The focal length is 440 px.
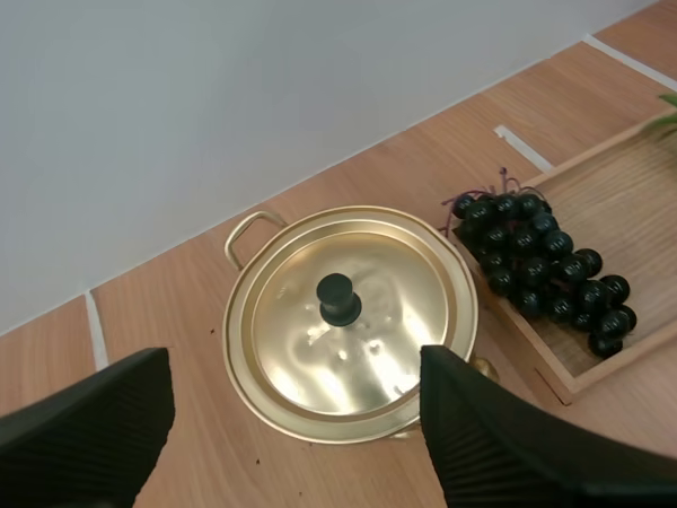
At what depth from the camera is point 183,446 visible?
337mm

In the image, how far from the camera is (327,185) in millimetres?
458

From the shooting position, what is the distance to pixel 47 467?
72mm

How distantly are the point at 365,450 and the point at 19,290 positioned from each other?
35.2 cm

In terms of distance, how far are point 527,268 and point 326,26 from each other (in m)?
0.25

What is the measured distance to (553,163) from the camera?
0.41m

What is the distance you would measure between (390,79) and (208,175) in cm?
19.8

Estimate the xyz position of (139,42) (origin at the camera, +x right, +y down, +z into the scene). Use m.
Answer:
(-0.140, -0.148, 0.307)

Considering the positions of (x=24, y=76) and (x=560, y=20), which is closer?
(x=24, y=76)

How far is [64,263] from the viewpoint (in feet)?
1.35

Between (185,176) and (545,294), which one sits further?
(185,176)

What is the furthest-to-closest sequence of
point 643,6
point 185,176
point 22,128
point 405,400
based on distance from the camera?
1. point 643,6
2. point 185,176
3. point 22,128
4. point 405,400

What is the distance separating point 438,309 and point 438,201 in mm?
165

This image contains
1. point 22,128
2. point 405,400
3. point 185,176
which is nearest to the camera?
point 405,400

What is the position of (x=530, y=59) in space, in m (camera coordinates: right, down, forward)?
(0.216, -0.218, 0.487)

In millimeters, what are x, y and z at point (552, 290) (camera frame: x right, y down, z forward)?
(147, 25, 299)

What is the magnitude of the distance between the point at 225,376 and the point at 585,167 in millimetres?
359

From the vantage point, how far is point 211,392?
357 mm

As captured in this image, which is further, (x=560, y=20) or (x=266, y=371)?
(x=560, y=20)

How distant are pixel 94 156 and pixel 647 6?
24.14 inches

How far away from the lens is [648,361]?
0.977ft

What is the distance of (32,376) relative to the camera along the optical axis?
0.40 m

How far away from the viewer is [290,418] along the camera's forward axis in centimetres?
26.1
